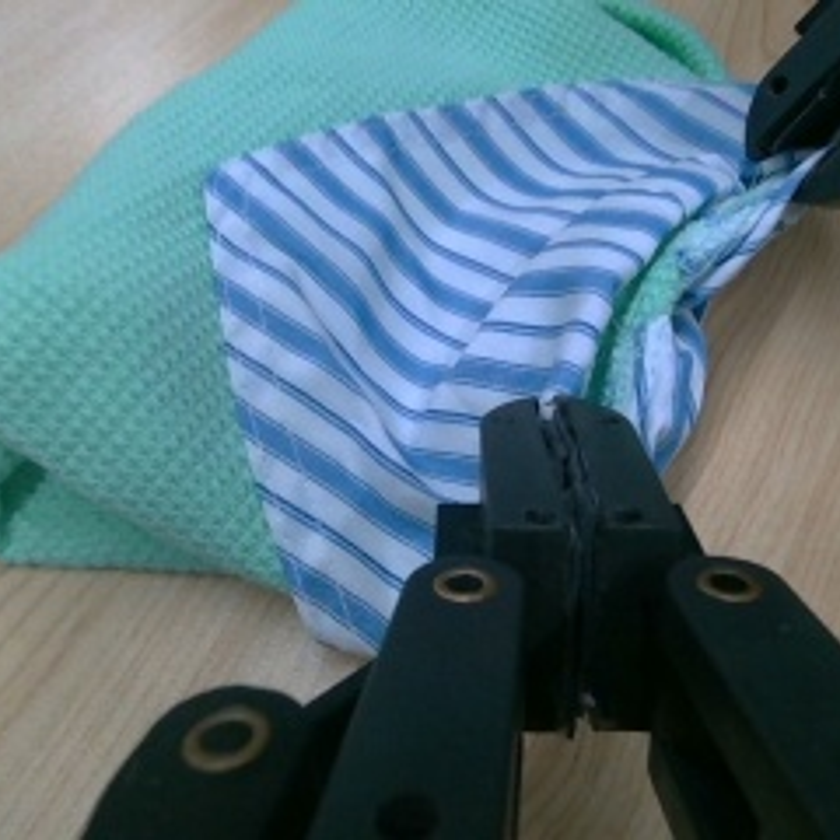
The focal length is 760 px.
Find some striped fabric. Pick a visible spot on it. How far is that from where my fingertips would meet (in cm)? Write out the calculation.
Where the fingertips would meet: at (534, 470), depth ~ 11.4 cm
Striped fabric: at (428, 295), depth ~ 13.4 cm
Ahead = object depth - fingertip depth = 13.4 - 11.4 = 2.0 cm
Right of the fingertips ~ -1.7 cm
Down from the fingertips ~ -2.9 cm
Total distance = sqrt(ahead**2 + right**2 + down**2) = sqrt(2.0**2 + (-1.7)**2 + (-2.9)**2) = 3.9 cm
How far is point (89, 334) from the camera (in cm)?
9.9
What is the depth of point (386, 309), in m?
0.13
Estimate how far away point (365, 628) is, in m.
0.10
